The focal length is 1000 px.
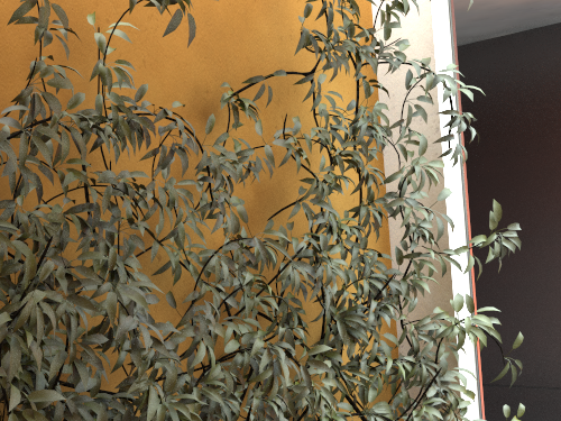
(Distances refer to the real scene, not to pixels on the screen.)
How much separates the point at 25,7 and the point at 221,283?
3.24 ft

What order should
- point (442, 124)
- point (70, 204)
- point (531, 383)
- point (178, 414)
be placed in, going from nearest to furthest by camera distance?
point (178, 414) < point (70, 204) < point (442, 124) < point (531, 383)

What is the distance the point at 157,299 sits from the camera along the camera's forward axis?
2.69 m

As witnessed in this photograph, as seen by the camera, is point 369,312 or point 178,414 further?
point 369,312

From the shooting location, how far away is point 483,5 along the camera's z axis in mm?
5977

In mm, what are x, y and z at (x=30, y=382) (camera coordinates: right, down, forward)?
(-545, 375, 2118)

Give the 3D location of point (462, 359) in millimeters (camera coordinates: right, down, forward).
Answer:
(654, 541, 3653)

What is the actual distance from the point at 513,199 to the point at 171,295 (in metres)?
4.67

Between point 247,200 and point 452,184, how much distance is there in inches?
33.8

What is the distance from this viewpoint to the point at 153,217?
2908 millimetres

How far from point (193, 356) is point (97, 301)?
1.32 ft

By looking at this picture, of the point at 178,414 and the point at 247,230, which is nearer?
the point at 178,414

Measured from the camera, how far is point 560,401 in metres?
6.82

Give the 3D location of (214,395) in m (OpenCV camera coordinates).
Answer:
(-0.16, 0.45, 2.39)

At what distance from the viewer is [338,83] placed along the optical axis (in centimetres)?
364

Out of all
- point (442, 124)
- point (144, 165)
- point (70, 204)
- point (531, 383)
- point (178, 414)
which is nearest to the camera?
point (178, 414)

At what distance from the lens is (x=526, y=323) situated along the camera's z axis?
696 cm

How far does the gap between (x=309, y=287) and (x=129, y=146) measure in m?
0.90

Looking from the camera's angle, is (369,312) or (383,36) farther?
(383,36)

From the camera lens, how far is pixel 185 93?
305 cm

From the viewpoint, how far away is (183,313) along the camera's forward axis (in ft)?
9.74

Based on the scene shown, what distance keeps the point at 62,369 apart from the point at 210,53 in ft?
4.25

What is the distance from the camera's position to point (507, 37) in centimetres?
700
